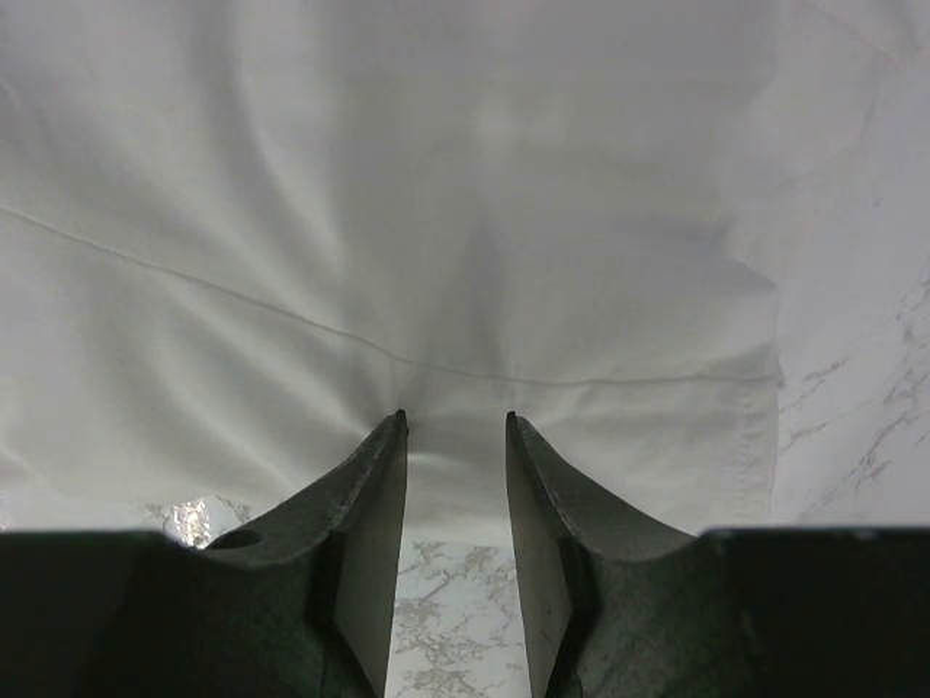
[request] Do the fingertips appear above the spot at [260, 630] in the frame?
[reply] yes
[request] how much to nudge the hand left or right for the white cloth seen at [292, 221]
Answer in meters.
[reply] left by 0.038
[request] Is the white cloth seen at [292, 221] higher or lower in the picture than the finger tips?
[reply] higher
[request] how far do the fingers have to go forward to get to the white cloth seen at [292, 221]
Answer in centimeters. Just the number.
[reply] 2.9
